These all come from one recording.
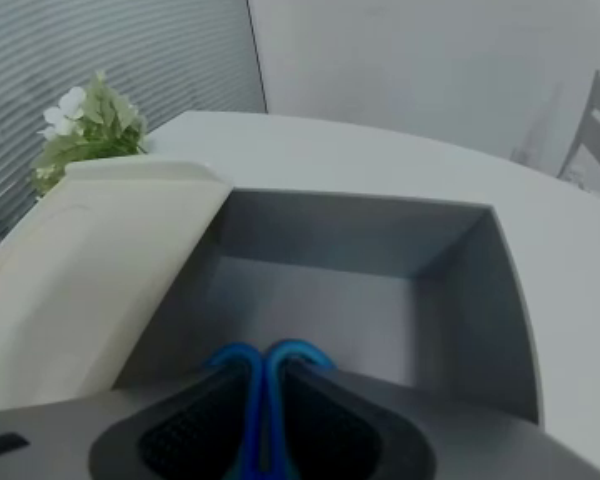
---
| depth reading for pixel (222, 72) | 32 in |
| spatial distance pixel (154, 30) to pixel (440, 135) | 44 in |
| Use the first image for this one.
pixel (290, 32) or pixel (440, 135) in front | Pixel (290, 32) |
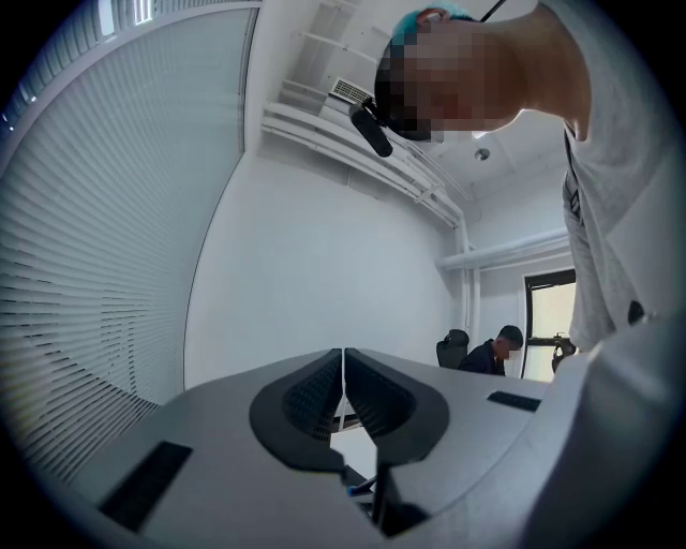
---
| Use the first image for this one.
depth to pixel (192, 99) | 29 in |
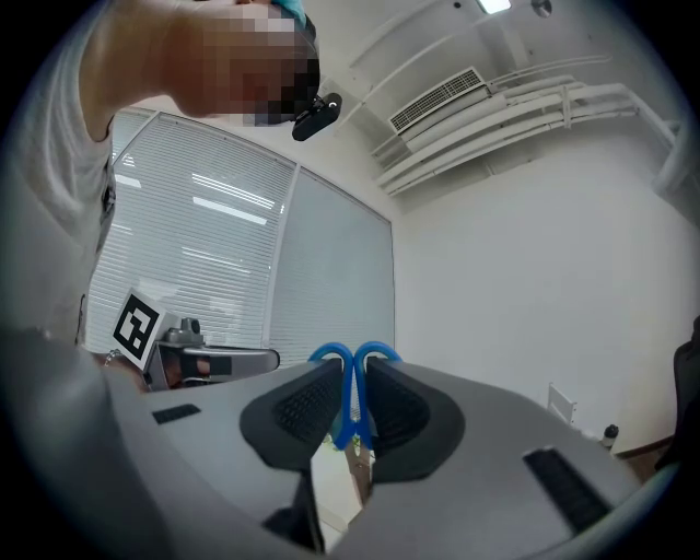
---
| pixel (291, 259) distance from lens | 36 in |
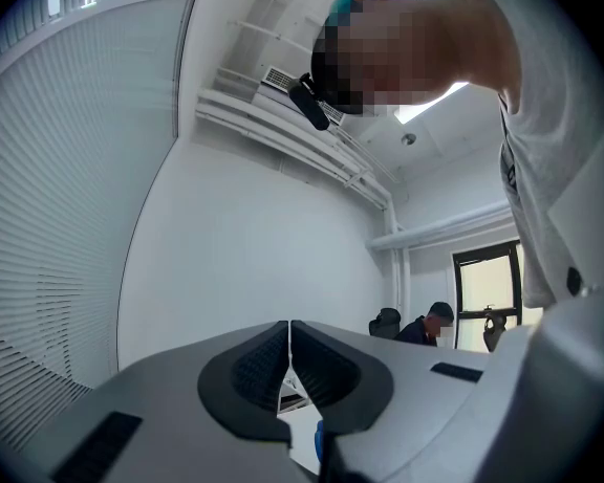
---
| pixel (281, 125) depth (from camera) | 53 in |
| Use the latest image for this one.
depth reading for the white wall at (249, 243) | 56 in |
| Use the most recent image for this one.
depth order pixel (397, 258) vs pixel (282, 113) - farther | Pixel (397, 258) |
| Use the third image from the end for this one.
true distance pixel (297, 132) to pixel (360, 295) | 67 in |
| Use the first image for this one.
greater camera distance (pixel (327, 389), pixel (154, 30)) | Pixel (154, 30) |
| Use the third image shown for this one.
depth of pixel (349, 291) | 46 in |
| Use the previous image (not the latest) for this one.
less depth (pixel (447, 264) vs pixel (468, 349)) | Pixel (468, 349) |
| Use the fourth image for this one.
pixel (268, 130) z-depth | 55 in |
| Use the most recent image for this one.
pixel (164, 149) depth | 33 in |
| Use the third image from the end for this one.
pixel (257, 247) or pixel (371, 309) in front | Pixel (257, 247) |
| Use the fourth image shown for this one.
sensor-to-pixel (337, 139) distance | 62 in |
